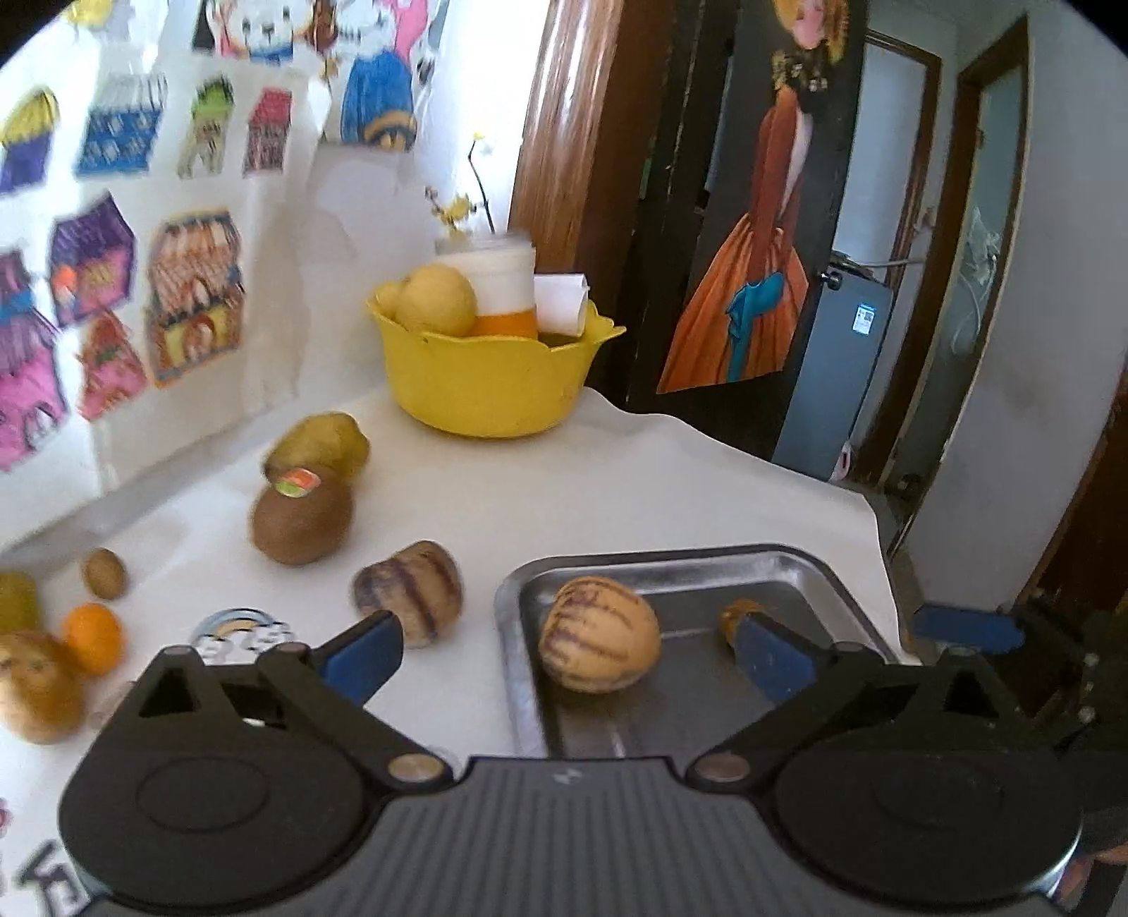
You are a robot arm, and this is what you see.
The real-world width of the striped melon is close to 5.1 cm.
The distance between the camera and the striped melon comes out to 20.4 cm.
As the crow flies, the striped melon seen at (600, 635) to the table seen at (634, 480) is 21.5 cm.
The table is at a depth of 40.5 cm.
